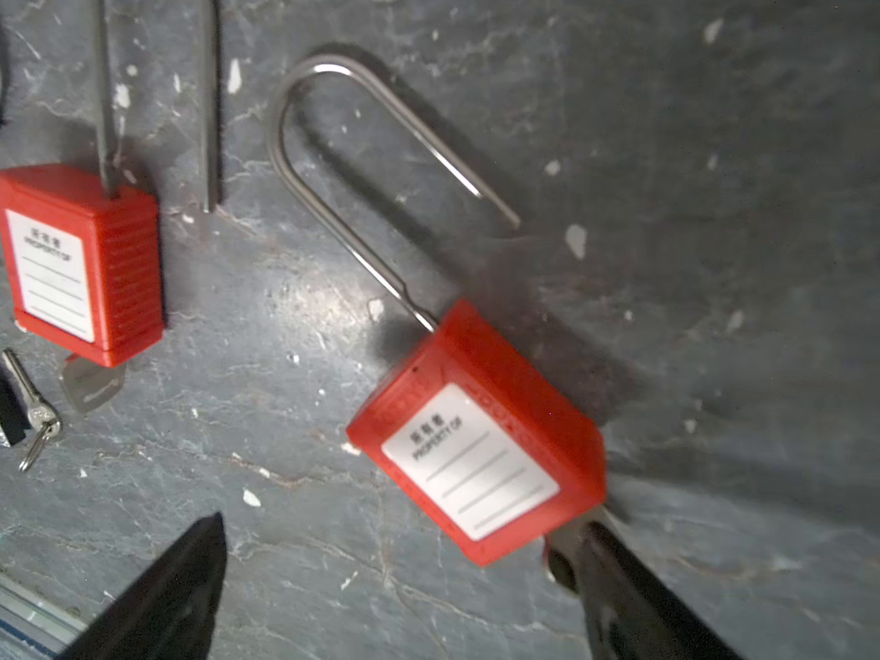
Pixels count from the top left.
How far is the red padlock at pixel [471, 441] from my fingertips (cm)? -> roughly 2.6 cm
